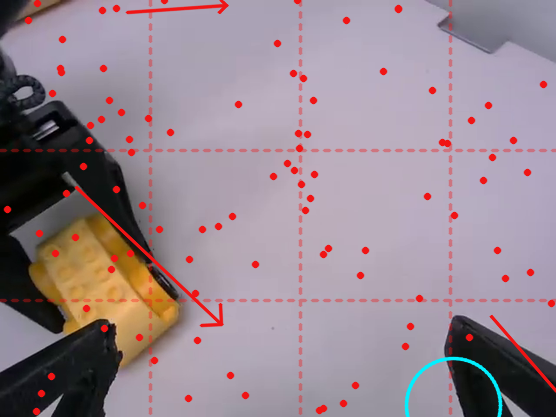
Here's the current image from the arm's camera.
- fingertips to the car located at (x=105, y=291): 14 centimeters
